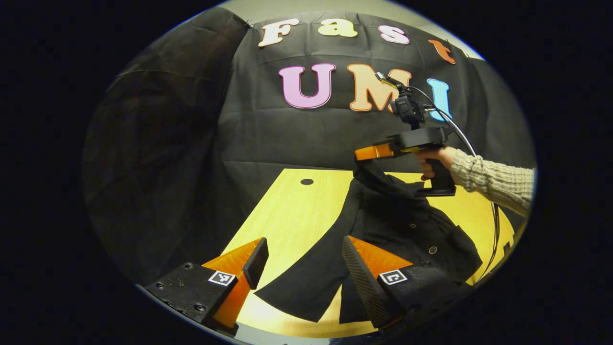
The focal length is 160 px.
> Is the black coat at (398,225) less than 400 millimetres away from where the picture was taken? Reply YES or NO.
YES.
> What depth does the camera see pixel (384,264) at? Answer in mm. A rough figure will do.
77
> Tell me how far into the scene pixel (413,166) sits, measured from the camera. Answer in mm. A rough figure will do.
664
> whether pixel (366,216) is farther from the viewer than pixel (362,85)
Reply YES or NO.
NO.
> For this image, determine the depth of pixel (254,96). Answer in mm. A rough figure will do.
705
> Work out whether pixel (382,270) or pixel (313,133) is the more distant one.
pixel (313,133)
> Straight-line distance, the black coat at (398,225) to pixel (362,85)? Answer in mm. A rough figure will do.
664
